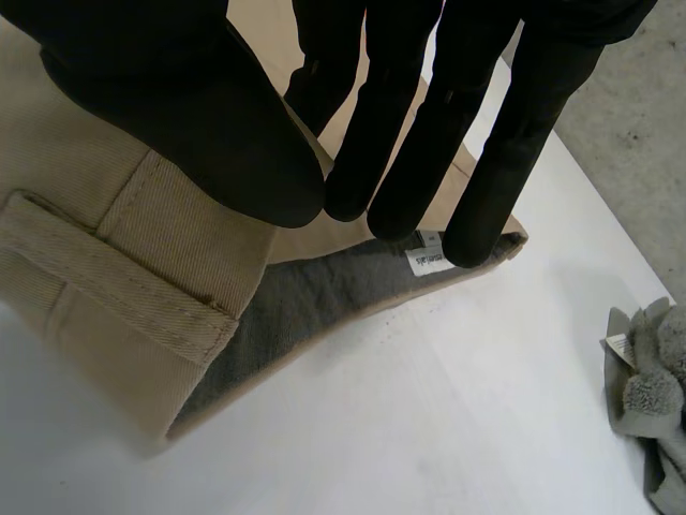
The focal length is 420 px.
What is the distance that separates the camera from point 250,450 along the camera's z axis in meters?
0.150

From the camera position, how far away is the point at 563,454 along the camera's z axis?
0.838ft

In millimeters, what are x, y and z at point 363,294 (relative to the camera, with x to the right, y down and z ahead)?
(12, 21, 215)

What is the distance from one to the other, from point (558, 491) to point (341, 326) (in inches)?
6.48

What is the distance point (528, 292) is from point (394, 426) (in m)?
0.190

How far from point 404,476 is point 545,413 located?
0.131 m

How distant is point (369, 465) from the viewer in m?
0.175

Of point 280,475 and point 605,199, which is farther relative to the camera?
point 605,199

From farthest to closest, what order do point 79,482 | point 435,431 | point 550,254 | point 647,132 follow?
point 647,132, point 550,254, point 435,431, point 79,482

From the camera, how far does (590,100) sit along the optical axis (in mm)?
614

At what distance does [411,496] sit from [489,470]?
5.7cm

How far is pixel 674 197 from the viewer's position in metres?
0.576

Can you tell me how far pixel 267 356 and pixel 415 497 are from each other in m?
0.089

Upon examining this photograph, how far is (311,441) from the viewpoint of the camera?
165mm

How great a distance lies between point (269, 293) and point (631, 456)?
29.9cm

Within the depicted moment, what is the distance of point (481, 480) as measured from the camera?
206mm

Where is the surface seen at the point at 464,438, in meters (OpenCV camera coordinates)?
(0.064, 0.093, 0.213)

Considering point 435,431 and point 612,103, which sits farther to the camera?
point 612,103

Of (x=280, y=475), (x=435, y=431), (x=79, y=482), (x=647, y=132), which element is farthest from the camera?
(x=647, y=132)

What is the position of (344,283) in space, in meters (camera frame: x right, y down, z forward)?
(0.003, 0.015, 0.212)

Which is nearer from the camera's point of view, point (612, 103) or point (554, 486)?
point (554, 486)

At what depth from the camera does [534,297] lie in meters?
0.328

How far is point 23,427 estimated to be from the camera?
119 millimetres
